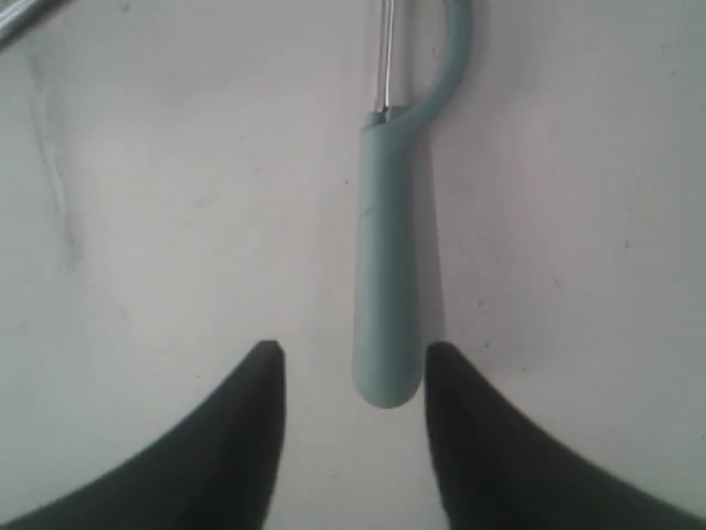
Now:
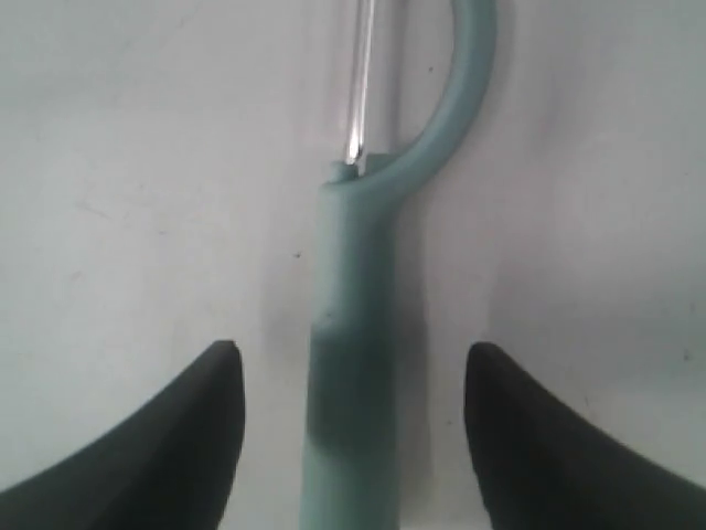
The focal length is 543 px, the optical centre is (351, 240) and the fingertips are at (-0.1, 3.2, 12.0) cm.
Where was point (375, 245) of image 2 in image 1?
[398, 166]
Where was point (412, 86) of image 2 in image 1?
[420, 60]
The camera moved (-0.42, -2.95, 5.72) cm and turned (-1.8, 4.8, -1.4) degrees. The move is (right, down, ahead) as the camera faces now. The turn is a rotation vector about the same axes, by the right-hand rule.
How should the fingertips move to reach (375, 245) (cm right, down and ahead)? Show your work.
Same point in image 1: (398, 166)
Lens distortion: small
Corrected for the turn = (398, 166) rotated by (1.8, -4.8, 1.4) degrees = (355, 149)
Disparity in y = 149 - 245 = -96 px
Pixels from centre = 149 - 240 = -91 px
Depth = (focal length × move down - pixels from centre × move ahead) / disparity = (543 × (-2.95) - (-91) × 5.72) / (-96) = (-1601.85 - (-520.52)) / (-96) = -1081.33 / (-96) = 11.3 cm
Right of the camera = (x - centre x) × depth / focal length = (375 - 351) × 11.3 / 543 = 0.5 cm
Down from the camera = (y - centre y) × depth / focal length = (245 - 240) × 11.3 / 543 = 0.1 cm
Offset = (right, down, depth) - fingertips = (0.5, 0.1, 11.3) - (-0.1, 3.2, 12.0) = (0.6, -3.1, -0.7) cm
Between the fingers? no
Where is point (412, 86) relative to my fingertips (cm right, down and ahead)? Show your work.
Same point in image 1: (420, 60)
Lens distortion: small
Corrected for the turn = (420, 60) rotated by (1.8, -4.8, 1.4) degrees = (379, 43)
Disparity in y = 43 - 86 = -43 px
Pixels from centre = 43 - 240 = -197 px
Depth = (focal length × move down - pixels from centre × move ahead) / disparity = (543 × (-2.95) - (-197) × 5.72) / (-43) = (-1601.85 - (-1126.84)) / (-43) = -475.01 / (-43) = 11.0 cm
Right of the camera = (x - centre x) × depth / focal length = (412 - 351) × 11.0 / 543 = 1.2 cm
Down from the camera = (y - centre y) × depth / focal length = (86 - 240) × 11.0 / 543 = -3.1 cm
Offset = (right, down, depth) - fingertips = (1.2, -3.1, 11.0) - (-0.1, 3.2, 12.0) = (1.3, -6.3, -1.0) cm
Between the fingers? no
